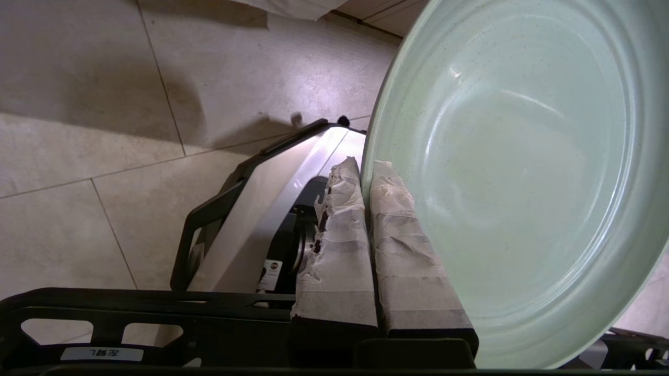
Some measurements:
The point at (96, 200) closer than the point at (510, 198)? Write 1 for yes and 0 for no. 0
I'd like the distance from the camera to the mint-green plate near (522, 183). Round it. 17 cm
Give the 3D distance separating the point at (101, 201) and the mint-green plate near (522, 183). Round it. 75 cm
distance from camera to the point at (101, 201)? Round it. 67 cm
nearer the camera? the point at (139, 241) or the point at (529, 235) the point at (529, 235)
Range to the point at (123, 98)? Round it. 64 cm
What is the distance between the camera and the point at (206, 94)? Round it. 69 cm
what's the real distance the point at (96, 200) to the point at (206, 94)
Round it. 30 cm
